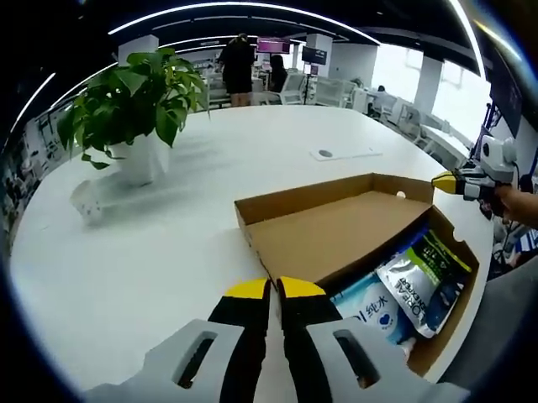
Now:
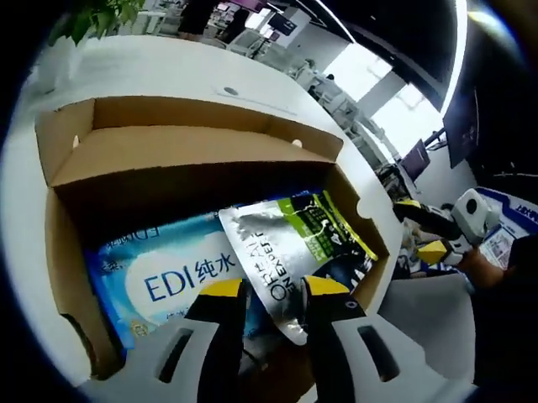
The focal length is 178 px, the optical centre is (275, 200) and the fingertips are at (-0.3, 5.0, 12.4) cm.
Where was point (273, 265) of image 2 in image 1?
[411, 294]
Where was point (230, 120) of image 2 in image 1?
[347, 190]
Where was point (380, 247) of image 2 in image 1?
[472, 260]
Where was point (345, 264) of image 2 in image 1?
[450, 282]
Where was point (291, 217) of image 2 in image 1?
[414, 259]
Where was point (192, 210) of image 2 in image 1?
[356, 274]
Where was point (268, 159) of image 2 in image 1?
[397, 232]
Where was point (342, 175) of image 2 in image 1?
[439, 213]
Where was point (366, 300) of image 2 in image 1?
[464, 304]
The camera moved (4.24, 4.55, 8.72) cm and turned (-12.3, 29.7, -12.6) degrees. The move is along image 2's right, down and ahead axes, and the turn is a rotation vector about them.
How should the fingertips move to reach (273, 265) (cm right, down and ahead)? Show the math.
Same point in image 1: (411, 294)
Lens distortion: too large to triangulate
Depth ~ 12.7 cm
Right of the camera ~ -0.1 cm
Down from the camera ~ 4.9 cm
Offset = (right, down, depth) - fingertips = (-0.1, 4.9, 12.7) - (-0.3, 5.0, 12.4) = (0.2, -0.1, 0.3) cm
If I closed now, would that point be between the fingertips? yes
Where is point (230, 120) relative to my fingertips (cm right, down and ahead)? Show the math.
Same point in image 1: (347, 190)
Lens distortion: too large to triangulate
Depth ~ 25.4 cm
Right of the camera ~ -7.0 cm
Down from the camera ~ -12.5 cm
Offset = (right, down, depth) - fingertips = (-7.0, -12.5, 25.4) - (-0.3, 5.0, 12.4) = (-6.7, -17.5, 13.0) cm
If I closed now, would that point be between the fingertips? no
